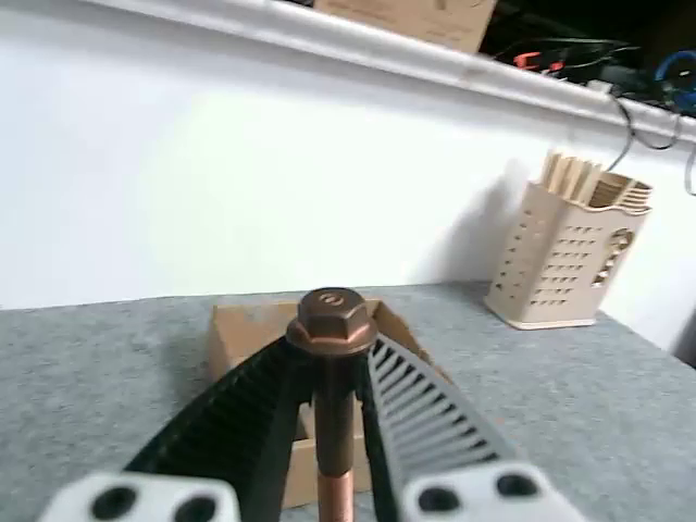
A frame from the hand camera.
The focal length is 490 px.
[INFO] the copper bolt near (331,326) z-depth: 11.4 cm
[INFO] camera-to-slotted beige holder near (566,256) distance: 56.6 cm
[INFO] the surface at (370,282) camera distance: 60.8 cm
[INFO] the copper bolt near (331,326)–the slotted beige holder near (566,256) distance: 51.9 cm
